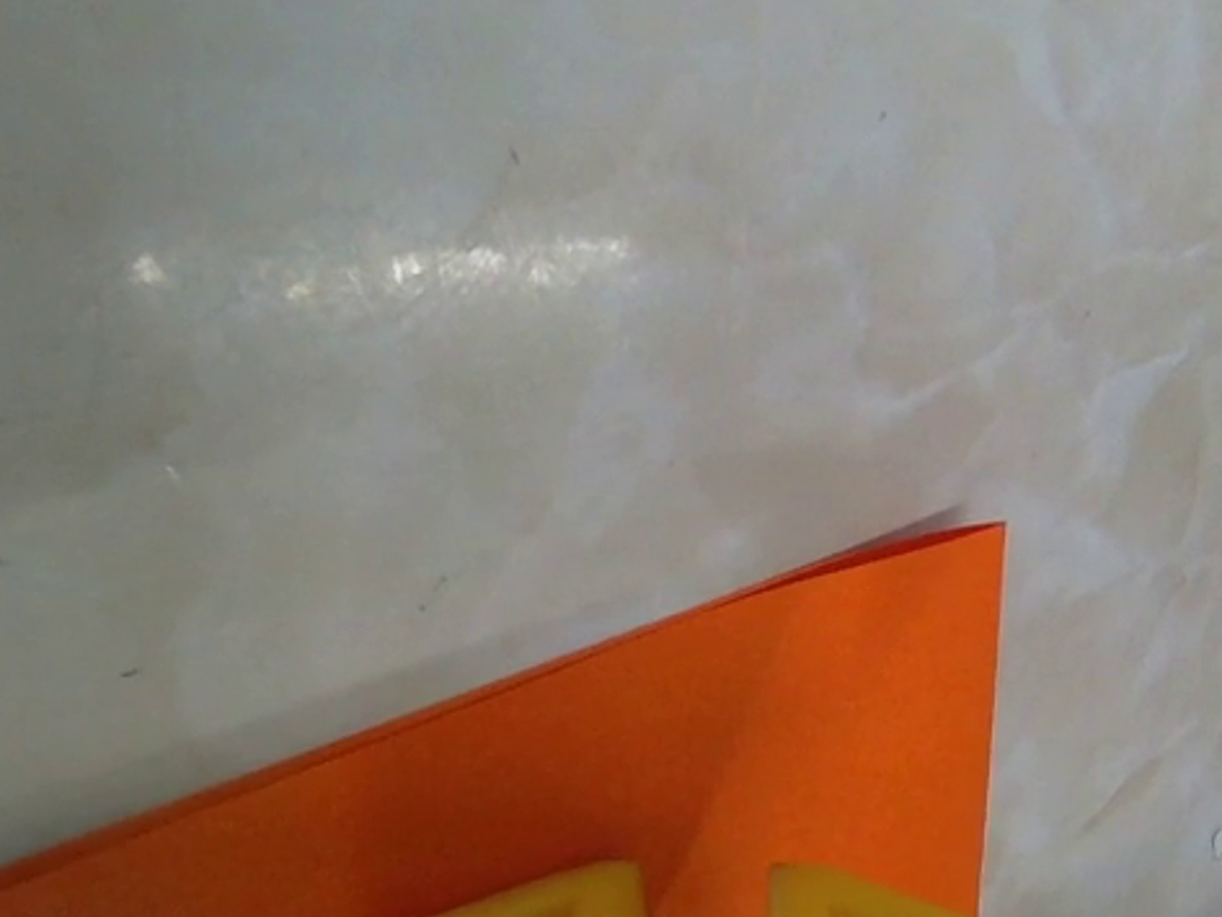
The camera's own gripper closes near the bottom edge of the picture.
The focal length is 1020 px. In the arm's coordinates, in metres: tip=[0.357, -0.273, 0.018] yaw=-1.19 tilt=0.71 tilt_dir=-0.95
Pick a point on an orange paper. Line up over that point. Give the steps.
Orange paper: at (802, 719)
Going straight down, the gripper lands at: (681, 897)
Gap right in the picture ≈ 0.014 m
Gap up in the picture ≈ 0.015 m
Picture right, in the arm's axes = (cos(yaw), sin(yaw)) = (cos(-1.19), sin(-1.19)) = (0.372, -0.928)
Picture up, in the arm's axes = (-sin(yaw), cos(yaw)) = (0.928, 0.372)
Move = gap right × picture right + gap up × picture up = 0.014 × (0.372, -0.928) + 0.015 × (0.928, 0.372) = (0.019, -0.007) m
Target = tip + move = (0.357, -0.273) + (0.019, -0.007) = (0.376, -0.280) m
Length of the move = √(0.019² + (-0.007)²) = 0.02025 m
Already lined up (within 0.02 m)? 0.02025 ≥ 0.02, so no
